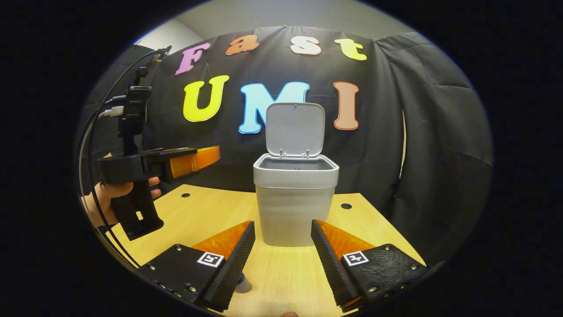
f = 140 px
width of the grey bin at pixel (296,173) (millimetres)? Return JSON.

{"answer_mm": 172}

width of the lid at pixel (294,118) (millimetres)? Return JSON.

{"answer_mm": 192}

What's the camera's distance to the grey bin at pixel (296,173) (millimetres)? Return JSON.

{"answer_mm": 264}

